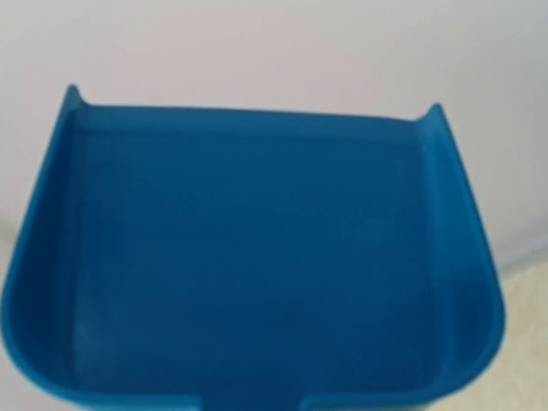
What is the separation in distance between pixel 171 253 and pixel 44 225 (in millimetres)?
36

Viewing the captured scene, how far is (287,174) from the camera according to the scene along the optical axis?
170 millimetres

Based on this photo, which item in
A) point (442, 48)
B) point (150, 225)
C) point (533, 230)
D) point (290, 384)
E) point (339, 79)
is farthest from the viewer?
point (533, 230)

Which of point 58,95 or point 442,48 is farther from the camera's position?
point 58,95

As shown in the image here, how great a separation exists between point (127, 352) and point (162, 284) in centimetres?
2.1

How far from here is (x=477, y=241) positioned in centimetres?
13.7

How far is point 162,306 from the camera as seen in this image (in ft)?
0.481

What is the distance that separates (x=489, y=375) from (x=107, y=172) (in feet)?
1.632

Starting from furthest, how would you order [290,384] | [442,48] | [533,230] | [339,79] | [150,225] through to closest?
[533,230] > [339,79] > [442,48] > [150,225] > [290,384]

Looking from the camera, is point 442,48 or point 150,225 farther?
point 442,48

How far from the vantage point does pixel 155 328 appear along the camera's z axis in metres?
0.143

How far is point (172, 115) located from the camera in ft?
0.574

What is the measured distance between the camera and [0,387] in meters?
0.830

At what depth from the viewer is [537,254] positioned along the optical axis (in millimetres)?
576

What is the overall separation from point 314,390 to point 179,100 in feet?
1.554

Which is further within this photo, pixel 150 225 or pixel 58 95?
pixel 58 95

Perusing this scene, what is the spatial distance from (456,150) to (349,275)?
5.0 cm

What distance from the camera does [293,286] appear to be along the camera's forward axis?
0.500 ft

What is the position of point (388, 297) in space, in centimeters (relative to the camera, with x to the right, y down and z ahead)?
(3.2, 2.5, 15.1)

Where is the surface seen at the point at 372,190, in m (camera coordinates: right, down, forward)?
(0.030, -0.005, 0.169)

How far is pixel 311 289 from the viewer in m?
0.152

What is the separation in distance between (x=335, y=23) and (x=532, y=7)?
15.5 cm

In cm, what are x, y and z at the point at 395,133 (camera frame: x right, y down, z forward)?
(4.0, -2.4, 18.0)
